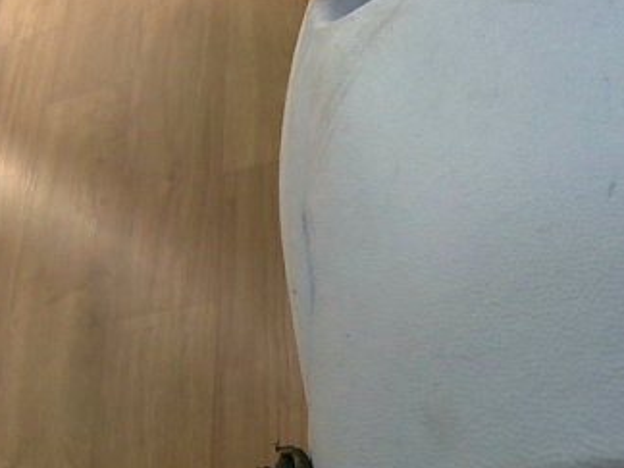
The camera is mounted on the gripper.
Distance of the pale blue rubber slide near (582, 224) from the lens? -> 7.0 cm
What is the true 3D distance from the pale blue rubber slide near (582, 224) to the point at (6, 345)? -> 71.3 cm
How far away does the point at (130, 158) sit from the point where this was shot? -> 79.3 cm
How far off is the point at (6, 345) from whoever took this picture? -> 70.2 cm
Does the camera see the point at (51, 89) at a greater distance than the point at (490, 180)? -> Yes
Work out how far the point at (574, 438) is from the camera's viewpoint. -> 6.3 cm
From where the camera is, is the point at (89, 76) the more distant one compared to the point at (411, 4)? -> Yes
